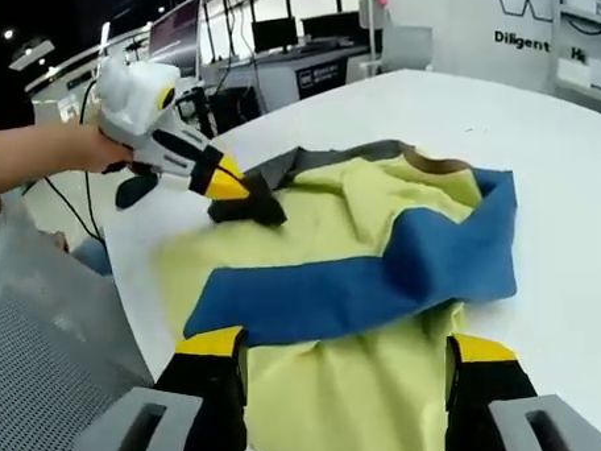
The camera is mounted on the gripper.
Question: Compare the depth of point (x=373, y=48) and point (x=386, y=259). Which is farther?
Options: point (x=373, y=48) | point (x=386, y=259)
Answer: point (x=373, y=48)

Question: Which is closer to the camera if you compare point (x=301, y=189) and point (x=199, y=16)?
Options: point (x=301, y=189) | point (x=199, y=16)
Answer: point (x=301, y=189)

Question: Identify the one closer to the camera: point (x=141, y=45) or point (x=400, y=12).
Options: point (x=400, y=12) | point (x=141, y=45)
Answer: point (x=400, y=12)

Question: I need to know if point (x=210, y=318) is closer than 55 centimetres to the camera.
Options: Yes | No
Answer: Yes

